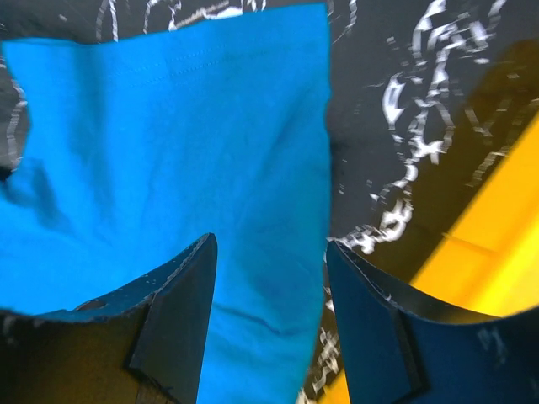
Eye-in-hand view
<question>How far off is the teal-blue soft cloth t-shirt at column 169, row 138 from the hand's fingertips? Report lengths in mm. Return JSON.</question>
<answer>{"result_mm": 82}</answer>
